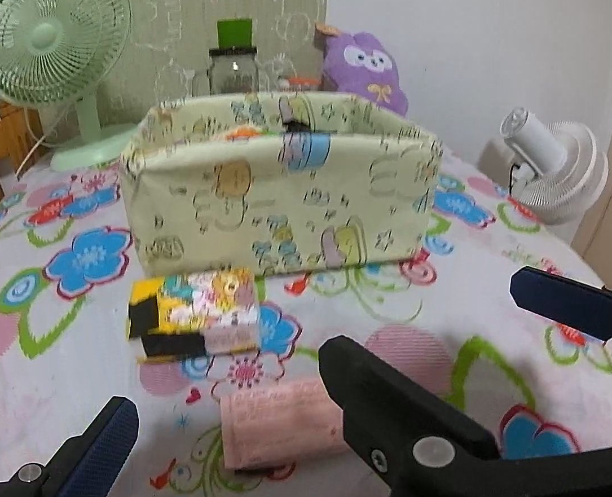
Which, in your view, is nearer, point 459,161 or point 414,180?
point 414,180

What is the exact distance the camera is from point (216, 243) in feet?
0.666

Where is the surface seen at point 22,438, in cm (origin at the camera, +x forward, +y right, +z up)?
(11.8, -15.2, -9.6)

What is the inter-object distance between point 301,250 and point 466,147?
752 millimetres

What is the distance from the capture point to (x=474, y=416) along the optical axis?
155 mm

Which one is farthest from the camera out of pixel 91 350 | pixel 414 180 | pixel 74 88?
pixel 74 88

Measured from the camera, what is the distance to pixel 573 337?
20.6 centimetres

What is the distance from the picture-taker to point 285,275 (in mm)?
239

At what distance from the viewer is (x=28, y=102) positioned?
0.321 m

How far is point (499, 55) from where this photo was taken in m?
0.661

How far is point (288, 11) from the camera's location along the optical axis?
1.754 ft

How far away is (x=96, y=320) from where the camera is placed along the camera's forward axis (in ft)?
0.637

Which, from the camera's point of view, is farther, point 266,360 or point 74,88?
point 74,88

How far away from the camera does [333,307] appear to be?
8.54 inches

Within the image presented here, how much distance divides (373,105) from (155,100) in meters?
0.462

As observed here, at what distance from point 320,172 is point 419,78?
2.059ft

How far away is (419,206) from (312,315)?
104 mm

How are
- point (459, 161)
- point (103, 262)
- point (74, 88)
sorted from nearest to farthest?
point (103, 262) < point (74, 88) < point (459, 161)

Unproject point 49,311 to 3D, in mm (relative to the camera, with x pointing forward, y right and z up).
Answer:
(196, -183, -39)

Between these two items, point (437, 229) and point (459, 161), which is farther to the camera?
point (459, 161)

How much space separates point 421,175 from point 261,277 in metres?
0.126

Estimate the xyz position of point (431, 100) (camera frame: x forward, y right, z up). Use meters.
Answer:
(0.704, 0.285, 0.342)

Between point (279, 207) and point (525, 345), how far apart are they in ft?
0.616
